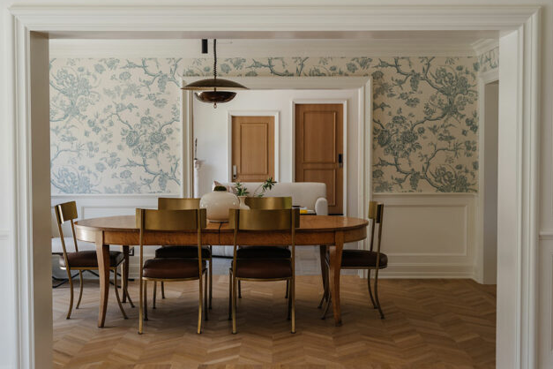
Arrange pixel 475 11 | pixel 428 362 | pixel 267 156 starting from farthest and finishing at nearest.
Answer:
pixel 267 156
pixel 428 362
pixel 475 11

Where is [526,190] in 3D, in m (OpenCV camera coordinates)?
(1.35, 0.03, 2.97)

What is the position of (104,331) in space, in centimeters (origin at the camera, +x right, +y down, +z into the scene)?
(-130, 111, 409)

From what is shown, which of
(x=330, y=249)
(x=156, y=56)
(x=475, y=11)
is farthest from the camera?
(x=156, y=56)

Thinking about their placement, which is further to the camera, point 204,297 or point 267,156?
point 267,156

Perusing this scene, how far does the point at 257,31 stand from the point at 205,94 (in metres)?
2.34

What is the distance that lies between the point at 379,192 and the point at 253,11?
3.47 m

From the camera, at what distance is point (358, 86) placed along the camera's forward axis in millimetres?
5955

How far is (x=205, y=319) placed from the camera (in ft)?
14.3

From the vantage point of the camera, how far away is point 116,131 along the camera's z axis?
19.8ft

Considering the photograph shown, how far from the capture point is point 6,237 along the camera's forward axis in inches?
115

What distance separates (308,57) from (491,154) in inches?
87.9

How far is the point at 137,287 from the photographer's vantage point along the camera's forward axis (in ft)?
18.2

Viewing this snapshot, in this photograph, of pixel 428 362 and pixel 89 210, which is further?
pixel 89 210

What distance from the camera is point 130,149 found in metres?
6.04

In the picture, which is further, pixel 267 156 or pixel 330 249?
pixel 267 156

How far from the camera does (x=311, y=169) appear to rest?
1017cm

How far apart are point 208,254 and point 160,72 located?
2.55 meters

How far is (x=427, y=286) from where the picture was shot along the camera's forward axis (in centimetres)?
565

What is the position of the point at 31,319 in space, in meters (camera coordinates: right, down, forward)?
(-1.34, 0.73, 2.94)

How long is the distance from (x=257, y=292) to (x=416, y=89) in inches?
110

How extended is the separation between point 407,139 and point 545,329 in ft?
10.7

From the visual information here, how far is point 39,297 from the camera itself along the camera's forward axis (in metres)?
3.01
